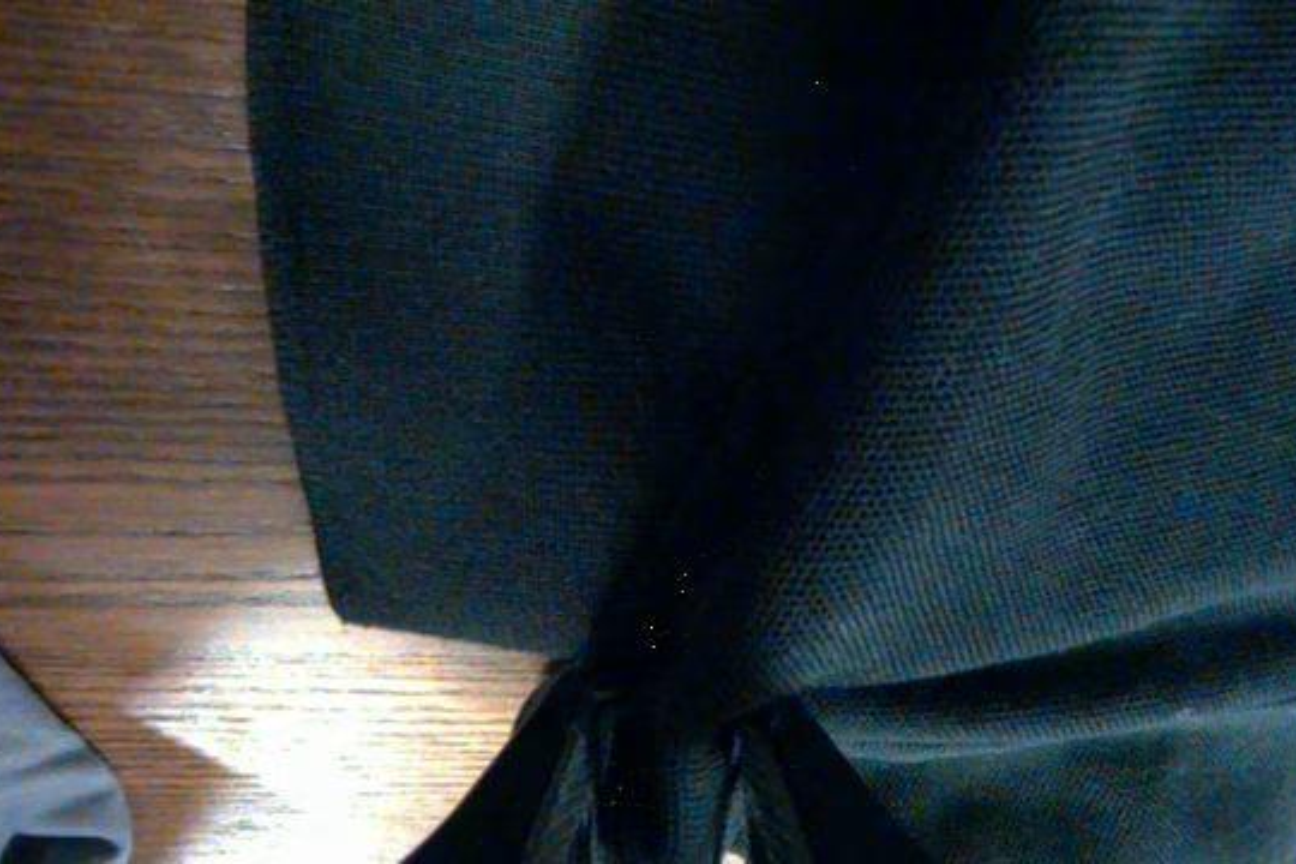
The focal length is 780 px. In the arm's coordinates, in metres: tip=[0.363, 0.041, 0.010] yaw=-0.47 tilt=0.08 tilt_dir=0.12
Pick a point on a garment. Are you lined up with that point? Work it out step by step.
Garment: at (858, 334)
Spot straight below the gripper: (665, 637)
Error right in the image ≈ 0.022 m
Error up in the image ≈ 0.044 m
Image right, in the arm's axes = (cos(yaw), sin(yaw)) = (cos(-0.47), sin(-0.47)) = (0.892, -0.453)
Image up, in the arm's axes = (-sin(yaw), cos(yaw)) = (0.453, 0.892)
Move = error right * image right + error up * image up = 0.022 * (0.892, -0.453) + 0.044 * (0.453, 0.892) = (0.040, 0.029) m
New position = tip + move = (0.363, 0.041) + (0.040, 0.029) = (0.403, 0.070) m
Length of the move = sqrt(0.040^2 + 0.029^2) = 0.049 m
Lined up (within 0.02 m)? 0.049 >= 0.02, so no
